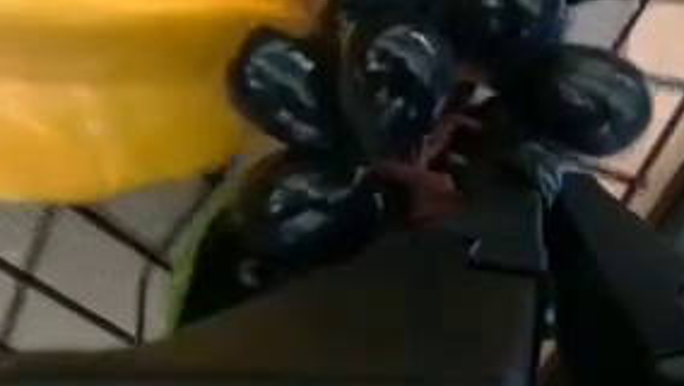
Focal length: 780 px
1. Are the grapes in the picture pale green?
No, they're very dark, almost black.
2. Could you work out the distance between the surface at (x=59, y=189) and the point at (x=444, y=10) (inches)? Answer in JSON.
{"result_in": 3.4}
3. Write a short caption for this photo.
A robot gripper close to a cluster of glossy dark grapes.
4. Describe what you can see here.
A black gripper reaches toward a bunch of shiny dark grapes, with a smooth yellow object beside them and a surface crossed by dark lines underneath.
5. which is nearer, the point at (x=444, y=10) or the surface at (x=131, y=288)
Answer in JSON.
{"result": "point at (x=444, y=10)"}
